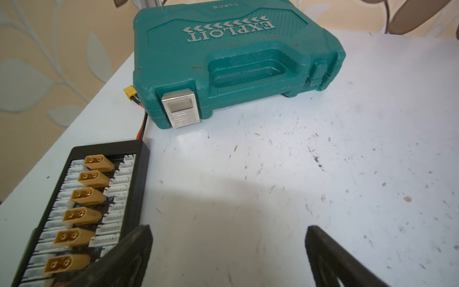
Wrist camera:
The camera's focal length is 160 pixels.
Give the straight-line distance between the black connector board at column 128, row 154 and the tool tip. Give it in centimeters. Reply in plain English.
Distance from the fingertips to the black connector board: 12.0 cm.
